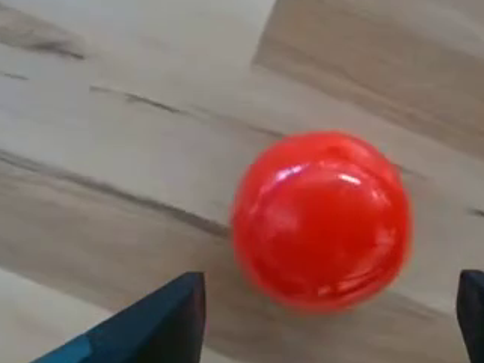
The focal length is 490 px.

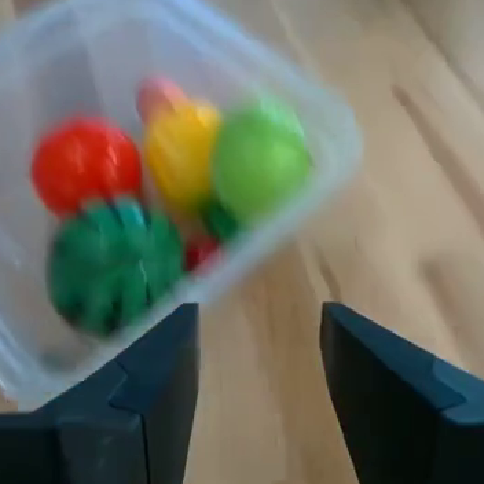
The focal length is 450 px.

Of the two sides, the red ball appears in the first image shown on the right.
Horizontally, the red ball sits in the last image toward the left.
